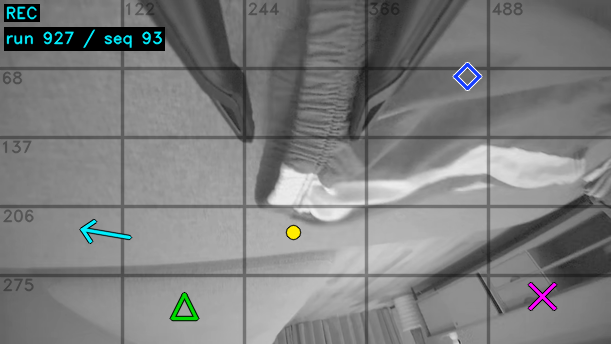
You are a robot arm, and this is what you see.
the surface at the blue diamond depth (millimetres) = 114
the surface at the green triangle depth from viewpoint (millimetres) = 442
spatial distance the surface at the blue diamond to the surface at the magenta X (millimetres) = 2287
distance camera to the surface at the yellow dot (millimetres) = 243
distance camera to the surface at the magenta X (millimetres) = 1487
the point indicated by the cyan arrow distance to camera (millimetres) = 180
